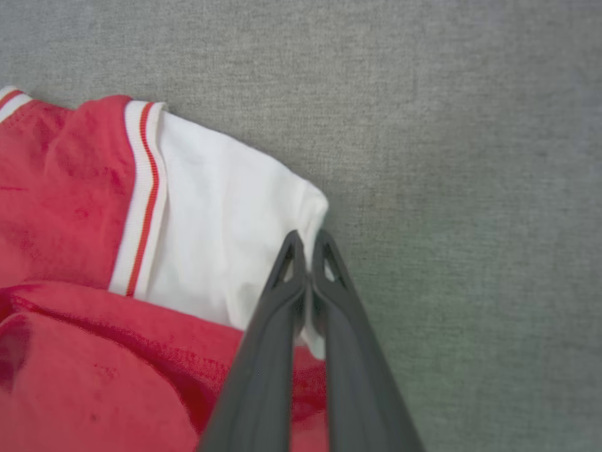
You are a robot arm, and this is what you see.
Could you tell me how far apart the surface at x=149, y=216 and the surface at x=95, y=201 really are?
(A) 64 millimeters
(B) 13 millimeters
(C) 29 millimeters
(C)
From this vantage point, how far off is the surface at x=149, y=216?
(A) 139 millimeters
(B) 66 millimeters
(A)
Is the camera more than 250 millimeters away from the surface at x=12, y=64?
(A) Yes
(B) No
(B)
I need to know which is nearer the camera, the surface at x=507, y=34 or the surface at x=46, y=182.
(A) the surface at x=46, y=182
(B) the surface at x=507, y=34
(B)
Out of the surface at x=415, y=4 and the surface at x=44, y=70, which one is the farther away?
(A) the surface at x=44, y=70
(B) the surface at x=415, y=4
(A)
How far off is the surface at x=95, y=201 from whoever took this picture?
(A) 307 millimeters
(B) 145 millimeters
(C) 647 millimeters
(B)
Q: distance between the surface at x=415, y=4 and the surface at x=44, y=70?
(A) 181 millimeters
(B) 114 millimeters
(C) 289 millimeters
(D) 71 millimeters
(A)
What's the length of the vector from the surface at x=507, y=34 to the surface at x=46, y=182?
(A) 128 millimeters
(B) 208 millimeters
(B)
